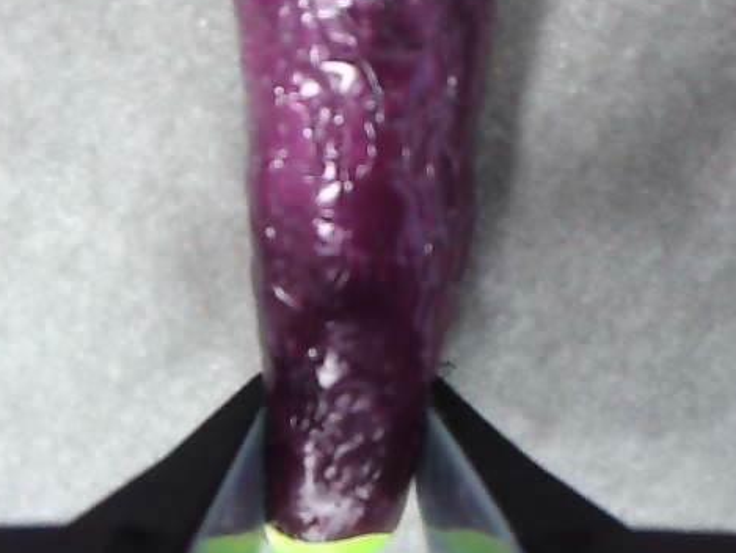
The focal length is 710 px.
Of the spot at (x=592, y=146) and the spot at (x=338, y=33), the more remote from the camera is the spot at (x=592, y=146).
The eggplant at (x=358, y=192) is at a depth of 9.3 centimetres.
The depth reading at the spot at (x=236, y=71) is 13.1 centimetres.
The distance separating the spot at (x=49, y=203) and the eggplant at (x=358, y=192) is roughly 8.1 centimetres.
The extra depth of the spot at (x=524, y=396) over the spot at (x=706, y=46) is 2.1 centimetres.
